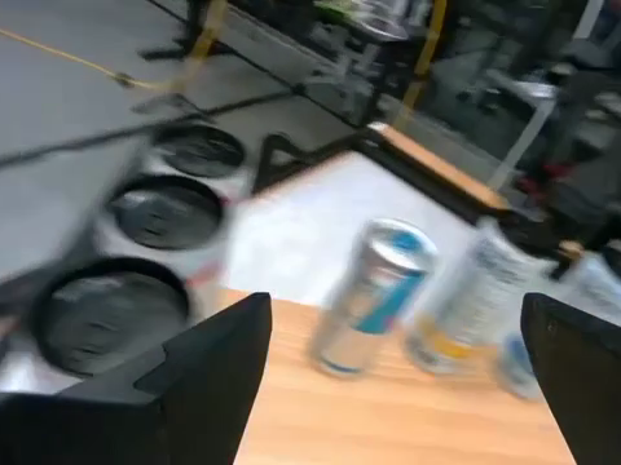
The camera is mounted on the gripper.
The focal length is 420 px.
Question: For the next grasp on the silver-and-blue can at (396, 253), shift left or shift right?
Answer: Should be right.

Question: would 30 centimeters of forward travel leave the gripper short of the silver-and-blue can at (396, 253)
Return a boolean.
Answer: false

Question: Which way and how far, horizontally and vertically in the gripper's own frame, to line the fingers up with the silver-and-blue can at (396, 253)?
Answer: Shift 1.6 centimeters to the right and 4.8 centimeters down.

